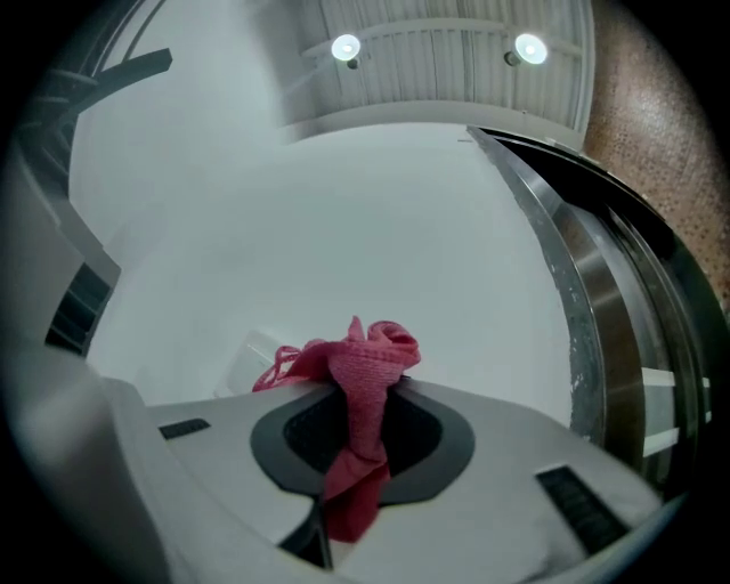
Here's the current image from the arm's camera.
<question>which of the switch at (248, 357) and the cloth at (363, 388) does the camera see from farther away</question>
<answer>I'd go with the switch.</answer>
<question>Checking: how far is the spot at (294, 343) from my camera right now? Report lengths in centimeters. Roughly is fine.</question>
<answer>Roughly 14 cm.</answer>
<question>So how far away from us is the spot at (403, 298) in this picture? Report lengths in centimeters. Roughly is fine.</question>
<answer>About 15 cm from the camera.</answer>
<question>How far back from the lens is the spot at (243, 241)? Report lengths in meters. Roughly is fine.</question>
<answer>It's 0.27 m away.</answer>
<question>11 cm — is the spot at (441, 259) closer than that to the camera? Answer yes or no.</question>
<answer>no</answer>
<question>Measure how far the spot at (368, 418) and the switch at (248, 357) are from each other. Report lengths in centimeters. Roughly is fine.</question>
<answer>About 12 cm, straight-line.</answer>
